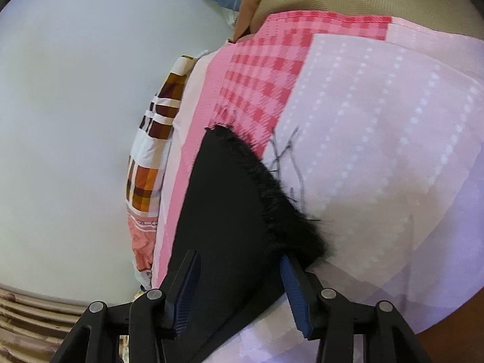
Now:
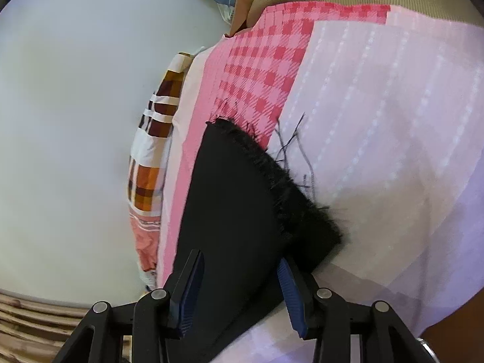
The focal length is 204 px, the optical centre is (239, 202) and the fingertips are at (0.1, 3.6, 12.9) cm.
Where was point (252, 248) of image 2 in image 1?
[245, 252]
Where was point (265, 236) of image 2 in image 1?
[256, 242]
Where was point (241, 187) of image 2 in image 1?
[236, 194]
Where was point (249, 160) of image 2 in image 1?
[244, 168]
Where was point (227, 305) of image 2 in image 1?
[220, 306]
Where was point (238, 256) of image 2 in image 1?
[231, 260]
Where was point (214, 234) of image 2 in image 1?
[209, 238]
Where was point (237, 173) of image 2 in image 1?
[232, 181]
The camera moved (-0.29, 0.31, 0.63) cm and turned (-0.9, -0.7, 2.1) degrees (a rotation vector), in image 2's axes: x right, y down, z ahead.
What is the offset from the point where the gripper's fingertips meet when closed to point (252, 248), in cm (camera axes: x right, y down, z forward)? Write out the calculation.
In image 1: (245, 252)
Lens distortion: small
Corrected for the turn = (245, 252) rotated by (0.9, 0.7, -2.1) degrees = (249, 248)
Shift in x = 249 − 252 = -3 px, too small to triangulate
Depth by eye ≈ 14.8 cm
Right of the camera = (x − centre x) × depth / focal length = (252 − 239) × 14.8 / 204 = 0.9 cm
Down from the camera = (y − centre y) × depth / focal length = (248 − 202) × 14.8 / 204 = 3.3 cm
From the fingertips = (right, down, depth) − fingertips = (0.9, 3.3, 14.8) − (0.1, 3.6, 12.9) = (0.8, -0.3, 1.9) cm
Would closing now pinch that exact spot? no
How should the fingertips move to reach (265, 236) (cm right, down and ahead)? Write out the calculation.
In image 1: (256, 242)
Lens distortion: small
Corrected for the turn = (256, 242) rotated by (0.9, 0.7, -2.1) degrees = (260, 238)
Shift in x = 260 − 265 = -5 px, too small to triangulate
Depth by eye ≈ 13.5 cm
Right of the camera = (x − centre x) × depth / focal length = (265 − 239) × 13.5 / 204 = 1.7 cm
Down from the camera = (y − centre y) × depth / focal length = (236 − 202) × 13.5 / 204 = 2.2 cm
From the fingertips = (right, down, depth) − fingertips = (1.7, 2.2, 13.5) − (0.1, 3.6, 12.9) = (1.6, -1.4, 0.6) cm
Would closing now pinch that exact spot? maybe
